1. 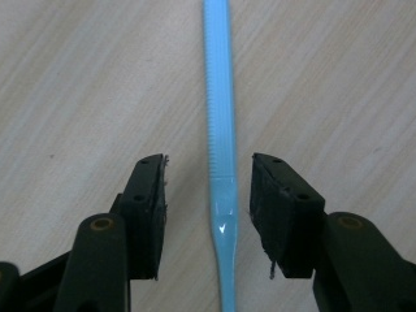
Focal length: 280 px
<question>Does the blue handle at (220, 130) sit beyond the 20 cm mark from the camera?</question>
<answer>No.</answer>
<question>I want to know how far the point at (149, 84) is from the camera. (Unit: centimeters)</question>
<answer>13</answer>
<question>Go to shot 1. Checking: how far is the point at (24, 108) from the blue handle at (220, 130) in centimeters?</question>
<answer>10</answer>
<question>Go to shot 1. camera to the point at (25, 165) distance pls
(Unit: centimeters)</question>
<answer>13</answer>
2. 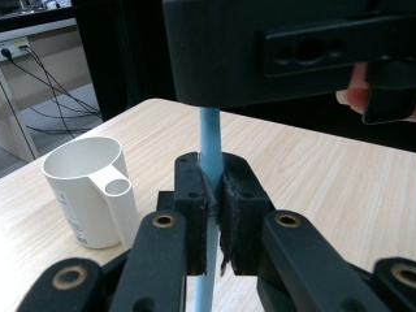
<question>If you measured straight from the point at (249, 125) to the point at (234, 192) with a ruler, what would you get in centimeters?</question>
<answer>43</answer>
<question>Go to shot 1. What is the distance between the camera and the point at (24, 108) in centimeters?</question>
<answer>13</answer>
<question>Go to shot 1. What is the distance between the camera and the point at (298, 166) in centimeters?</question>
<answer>14</answer>
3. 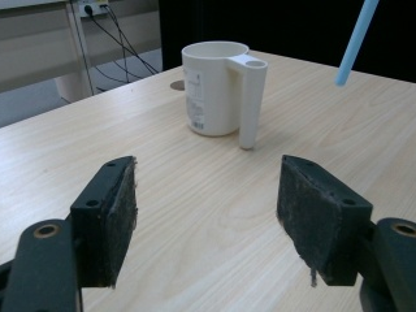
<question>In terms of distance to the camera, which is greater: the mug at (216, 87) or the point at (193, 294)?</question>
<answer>mug at (216, 87)</answer>
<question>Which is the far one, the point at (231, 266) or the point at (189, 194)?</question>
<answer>point at (189, 194)</answer>
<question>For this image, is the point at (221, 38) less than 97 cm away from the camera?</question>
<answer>No.</answer>
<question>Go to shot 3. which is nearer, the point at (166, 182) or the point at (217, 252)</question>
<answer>point at (217, 252)</answer>
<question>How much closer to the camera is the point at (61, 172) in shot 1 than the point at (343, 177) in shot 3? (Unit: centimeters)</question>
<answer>16</answer>
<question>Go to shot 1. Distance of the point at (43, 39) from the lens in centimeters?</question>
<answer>13</answer>
